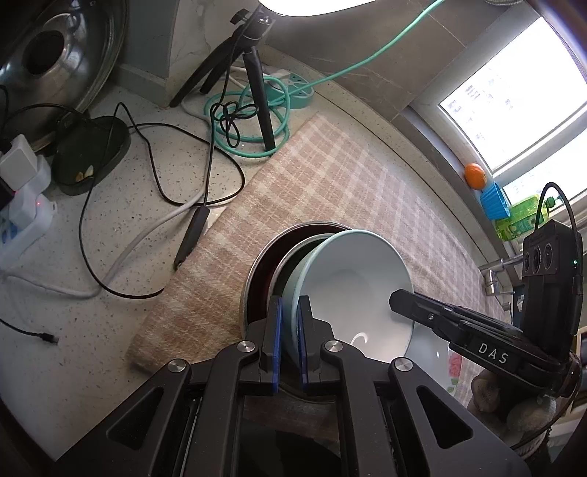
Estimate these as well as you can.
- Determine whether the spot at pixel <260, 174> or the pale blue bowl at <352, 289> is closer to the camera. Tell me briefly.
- The pale blue bowl at <352, 289>, it seems.
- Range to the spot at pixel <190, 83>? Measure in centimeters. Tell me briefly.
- 23.6 centimeters or so.
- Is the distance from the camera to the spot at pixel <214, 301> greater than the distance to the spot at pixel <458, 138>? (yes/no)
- no
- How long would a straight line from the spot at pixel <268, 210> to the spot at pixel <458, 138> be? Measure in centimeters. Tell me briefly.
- Just about 59.7 centimeters.
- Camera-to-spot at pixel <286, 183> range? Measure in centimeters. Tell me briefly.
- About 27.0 centimeters.
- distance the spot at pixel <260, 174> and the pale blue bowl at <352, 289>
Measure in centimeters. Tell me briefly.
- About 16.7 centimeters apart.
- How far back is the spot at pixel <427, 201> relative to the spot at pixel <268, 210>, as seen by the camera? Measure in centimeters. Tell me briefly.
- 21.8 centimeters.
